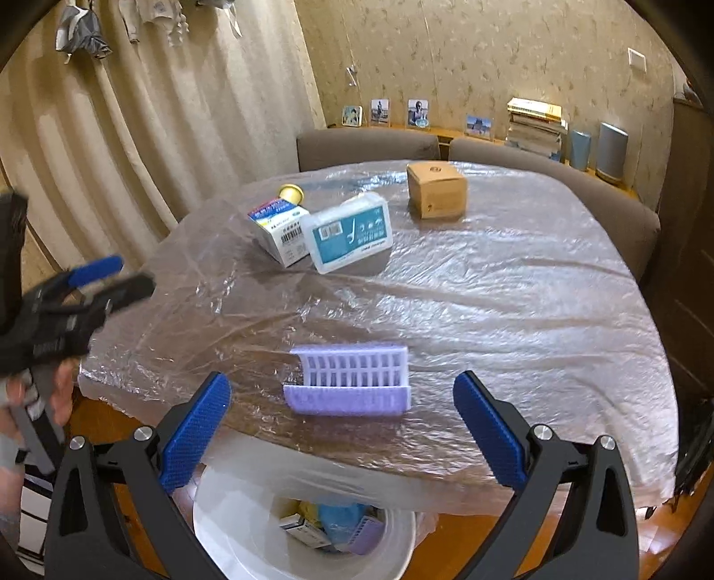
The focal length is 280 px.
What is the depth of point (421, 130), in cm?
116.7
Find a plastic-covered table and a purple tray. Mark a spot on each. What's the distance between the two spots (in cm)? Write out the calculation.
Plastic-covered table: pixel (512, 290), depth: about 20.4 cm
Purple tray: pixel (348, 383), depth: about 15.0 cm
Difference across the image: about 15.2 cm
Depth difference = 20.4 - 15.0 = 5.4 cm
Straight-line distance = sqrt(difference across the image^2 + depth difference^2) = sqrt(15.2^2 + 5.4^2) = 16.1 cm
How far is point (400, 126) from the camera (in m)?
1.270
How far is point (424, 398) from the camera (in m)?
0.163
